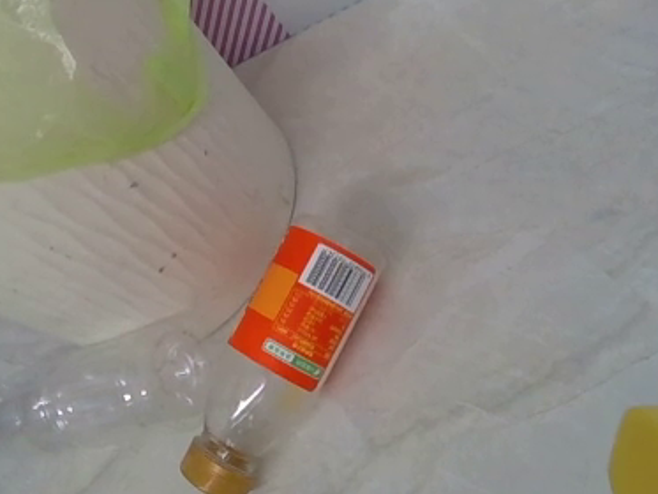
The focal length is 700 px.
[request] teleop here, will the orange-and-white label fit between the pads at 0.08 m open?
1) Yes
2) No
[reply] 1
[request] From the camera, how far is the orange-and-white label?
1) 0.560 m
2) 0.366 m
3) 1.309 m
4) 0.856 m
[reply] 2
